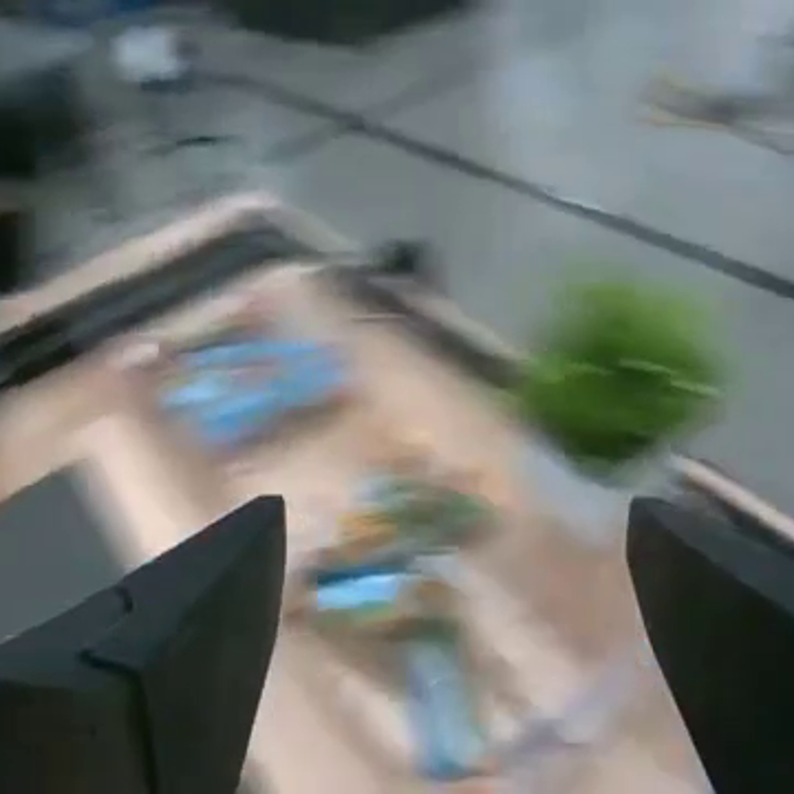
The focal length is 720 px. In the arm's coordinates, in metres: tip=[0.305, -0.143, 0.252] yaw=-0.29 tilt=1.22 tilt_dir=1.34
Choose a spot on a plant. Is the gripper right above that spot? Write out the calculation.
Plant: pixel (620, 378)
Where the gripper would land: below the picture
Gap right in the picture ~ 0.078 m
Gap up in the picture ~ 0.193 m
Picture right, in the arm's axes = (cos(yaw), sin(yaw)) = (cos(-0.29), sin(-0.29)) = (0.958, -0.286)
Picture up, in the arm's axes = (-sin(yaw), cos(yaw)) = (0.286, 0.958)
Move = gap right * picture right + gap up * picture up = 0.078 * (0.958, -0.286) + 0.193 * (0.286, 0.958) = (0.130, 0.163) m
Goal = tip + move = (0.305, -0.143) + (0.130, 0.163) = (0.435, 0.020) m
Length of the move = sqrt(0.130**2 + 0.163**2) = 0.208 m
Lined up (within 0.02 m)? 0.208 >= 0.02, so no
